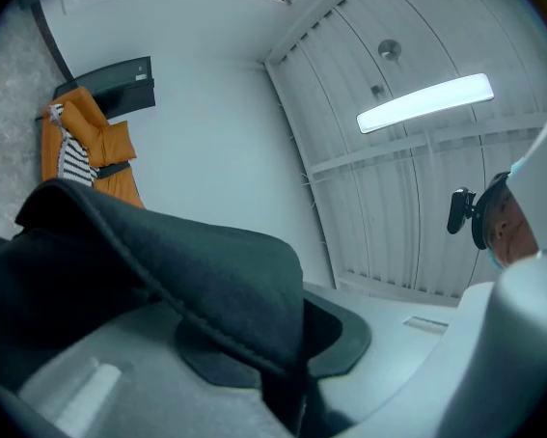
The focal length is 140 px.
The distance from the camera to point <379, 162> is 1.50 m.
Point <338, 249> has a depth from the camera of 2.63 m.
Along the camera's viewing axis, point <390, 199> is 1.58 m out.
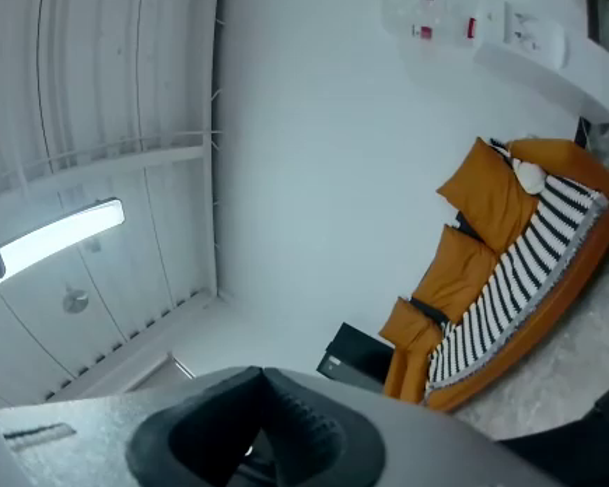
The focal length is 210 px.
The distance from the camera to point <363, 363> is 1.79 m.
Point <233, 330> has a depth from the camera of 2.59 m.
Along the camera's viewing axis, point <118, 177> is 1.35 m out.
